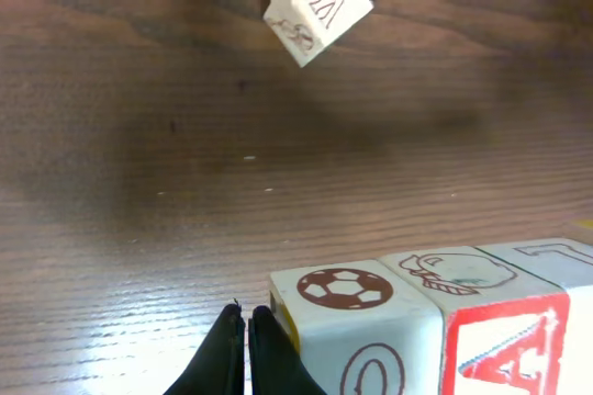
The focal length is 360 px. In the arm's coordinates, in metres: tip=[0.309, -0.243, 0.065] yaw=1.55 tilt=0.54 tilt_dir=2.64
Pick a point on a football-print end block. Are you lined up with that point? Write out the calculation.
Football-print end block: at (356, 318)
Going straight down, the gripper lands at: (203, 273)
Gap right in the picture ≈ 0.018 m
Gap up in the picture ≈ 0.007 m (measured parallel to the ground, though from here the point appears below the landing spot)
Picture right, in the arm's axes = (cos(yaw), sin(yaw)) = (cos(1.55), sin(1.55)) = (0.021, 1.000)
Picture up, in the arm's axes = (-sin(yaw), cos(yaw)) = (-1.000, 0.021)
Move = gap right * picture right + gap up * picture up = 0.018 * (0.021, 1.000) + 0.007 * (-1.000, 0.021) = (-0.007, 0.018) m
Target = tip + move = (0.309, -0.243) + (-0.007, 0.018) = (0.302, -0.225) m
Distance to move = sqrt((-0.007)^2 + 0.018^2) = 0.019 m
Lined up (within 0.02 m)? 0.019 < 0.02, so yes
